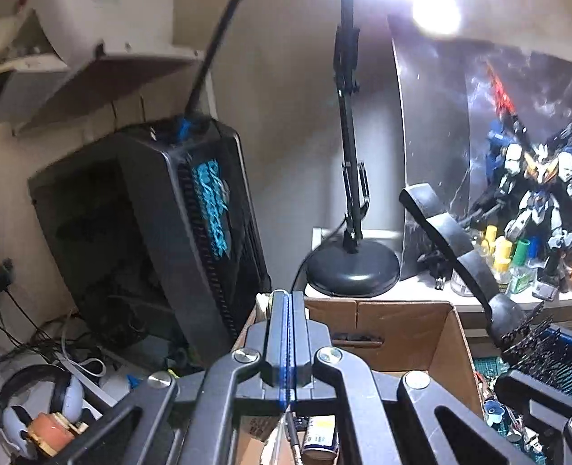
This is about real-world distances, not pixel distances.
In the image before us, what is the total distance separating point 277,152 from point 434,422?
50.4cm

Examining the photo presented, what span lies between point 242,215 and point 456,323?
1.138 feet

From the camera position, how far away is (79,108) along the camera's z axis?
0.459 meters

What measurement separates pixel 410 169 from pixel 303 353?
32.8 cm

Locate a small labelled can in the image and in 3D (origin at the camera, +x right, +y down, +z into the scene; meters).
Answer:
(322, 437), at (0.044, 0.252, 0.273)

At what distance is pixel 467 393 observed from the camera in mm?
210

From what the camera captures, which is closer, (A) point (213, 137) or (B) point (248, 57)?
(A) point (213, 137)

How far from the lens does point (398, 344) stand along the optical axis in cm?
36.8

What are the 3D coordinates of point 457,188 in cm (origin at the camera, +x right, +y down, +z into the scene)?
(27.7, -7.1, 38.5)

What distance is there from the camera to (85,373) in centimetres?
45.9

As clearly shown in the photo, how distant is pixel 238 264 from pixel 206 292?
8.0cm

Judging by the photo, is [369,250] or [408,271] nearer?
[408,271]

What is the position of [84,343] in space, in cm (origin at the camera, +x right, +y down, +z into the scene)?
(-58.3, 32.1, 60.5)

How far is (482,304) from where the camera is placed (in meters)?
0.111

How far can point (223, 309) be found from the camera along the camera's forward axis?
0.383 m

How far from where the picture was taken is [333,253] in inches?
17.22

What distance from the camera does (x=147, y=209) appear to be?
313mm

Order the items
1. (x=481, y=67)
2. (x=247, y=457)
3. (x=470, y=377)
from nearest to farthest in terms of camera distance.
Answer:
1. (x=470, y=377)
2. (x=247, y=457)
3. (x=481, y=67)
